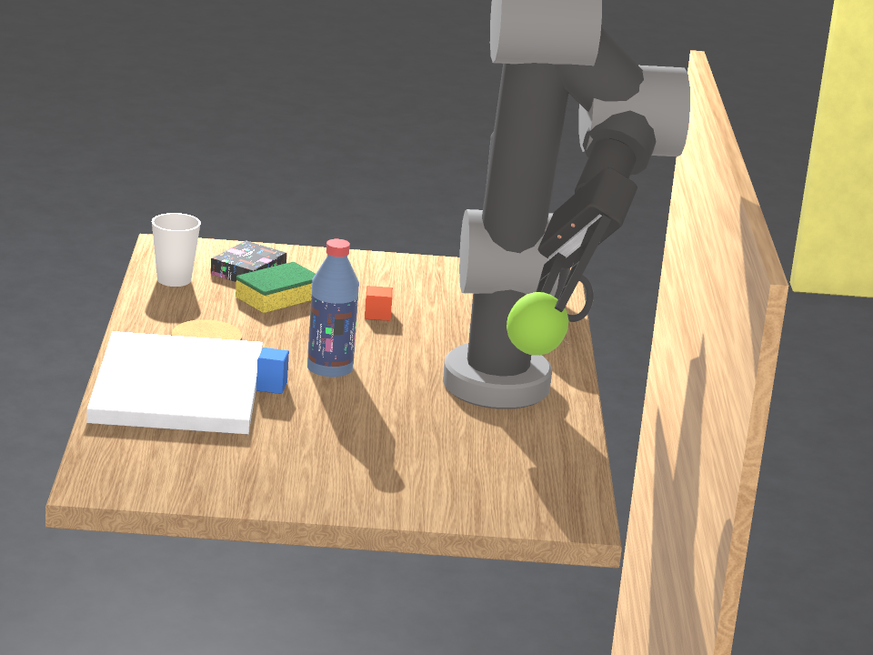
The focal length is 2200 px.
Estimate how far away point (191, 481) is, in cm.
260.0
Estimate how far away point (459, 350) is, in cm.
291.3
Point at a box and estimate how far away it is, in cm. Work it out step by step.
Location: (175, 383)
Edges: (97, 377), (255, 388)
Size in the image = √((255 − 97)² + (388 − 377)²) = 158 px
Actual size ≈ 20.0 cm
Distance = focal length × actual size ÷ size in the image = 2200 × 20.0 ÷ 158 = 278.5 cm
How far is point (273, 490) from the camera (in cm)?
259.6
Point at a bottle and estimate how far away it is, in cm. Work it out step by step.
Location: (333, 313)
Edges: (329, 376), (338, 239)
Size in the image = √((338 − 329)² + (376 − 239)²) = 137 px
Actual size ≈ 18.5 cm
Distance = focal length × actual size ÷ size in the image = 2200 × 18.5 ÷ 137 = 297.1 cm
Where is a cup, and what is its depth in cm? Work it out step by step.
Location: (175, 247)
Edges: (176, 213), (176, 286)
Size in the image = 286 − 213 = 73 px
Actual size ≈ 10.6 cm
Distance = focal length × actual size ÷ size in the image = 2200 × 10.6 ÷ 73 = 319.5 cm
